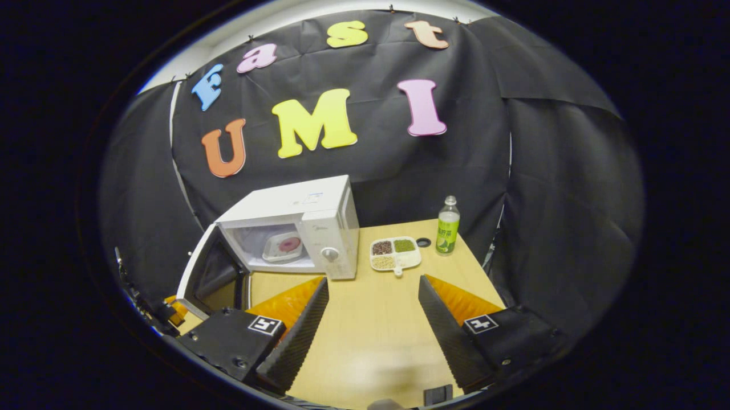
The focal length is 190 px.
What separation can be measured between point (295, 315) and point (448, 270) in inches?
19.31

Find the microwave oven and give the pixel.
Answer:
(296, 228)

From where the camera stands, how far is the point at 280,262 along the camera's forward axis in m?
0.546

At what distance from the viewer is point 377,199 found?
2.665 ft

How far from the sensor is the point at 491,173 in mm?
719

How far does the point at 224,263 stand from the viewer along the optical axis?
43.1 cm

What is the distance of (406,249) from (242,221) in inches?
20.33

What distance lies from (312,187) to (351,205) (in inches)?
5.65

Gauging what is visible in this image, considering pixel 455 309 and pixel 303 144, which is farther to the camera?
pixel 303 144

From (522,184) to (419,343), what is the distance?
33.05 inches

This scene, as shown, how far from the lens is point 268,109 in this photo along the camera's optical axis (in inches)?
24.08

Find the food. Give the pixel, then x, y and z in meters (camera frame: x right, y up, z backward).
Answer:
[283, 246], at (-0.307, -0.152, -0.607)

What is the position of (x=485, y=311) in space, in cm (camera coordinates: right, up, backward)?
(7.0, -6.9, -7.5)

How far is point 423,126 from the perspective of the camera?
65.4 cm

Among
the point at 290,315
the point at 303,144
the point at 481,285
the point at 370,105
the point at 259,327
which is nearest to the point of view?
the point at 259,327

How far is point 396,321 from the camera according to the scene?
343 millimetres

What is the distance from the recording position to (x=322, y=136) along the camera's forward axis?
70.8 cm

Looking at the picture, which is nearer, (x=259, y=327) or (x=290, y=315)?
(x=259, y=327)

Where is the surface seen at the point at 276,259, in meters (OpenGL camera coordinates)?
(-0.307, -0.191, -0.544)
